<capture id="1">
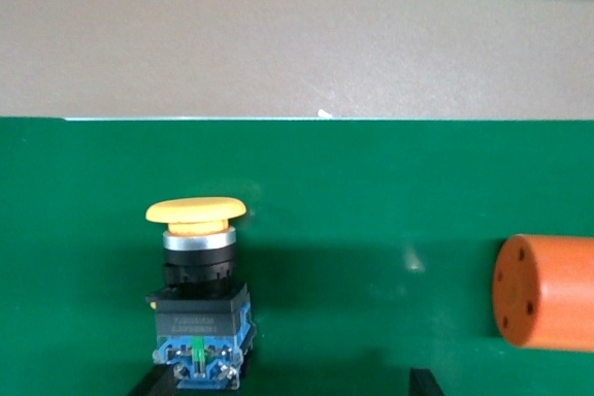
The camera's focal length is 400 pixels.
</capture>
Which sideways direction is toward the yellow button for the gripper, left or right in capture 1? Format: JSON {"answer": "left"}
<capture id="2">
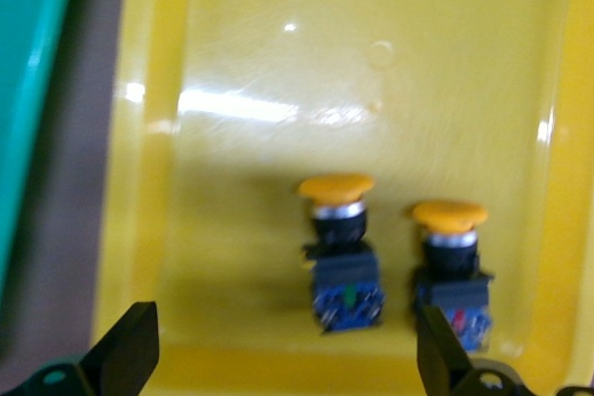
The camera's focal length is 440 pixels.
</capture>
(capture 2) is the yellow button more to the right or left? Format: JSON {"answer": "right"}
